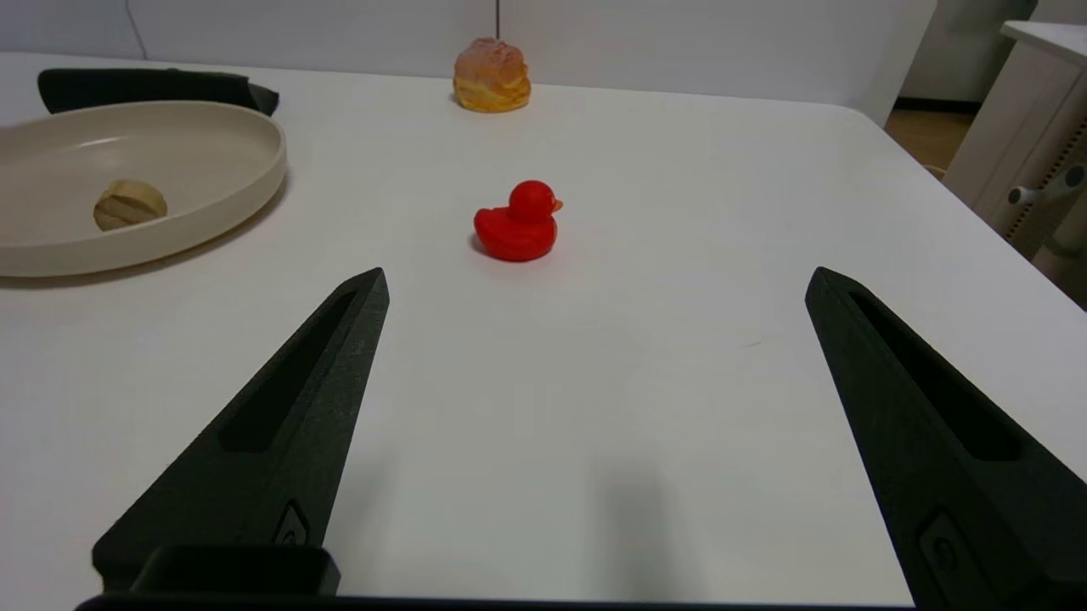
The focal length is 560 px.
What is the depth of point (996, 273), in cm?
36.4
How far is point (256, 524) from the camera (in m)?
0.07
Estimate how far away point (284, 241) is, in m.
0.34
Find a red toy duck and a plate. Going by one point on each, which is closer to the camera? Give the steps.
Red toy duck: pixel (519, 221), depth ≈ 33.9 cm
Plate: pixel (213, 154), depth ≈ 42.3 cm
Comparison: 33.9 < 42.3
Answer: red toy duck
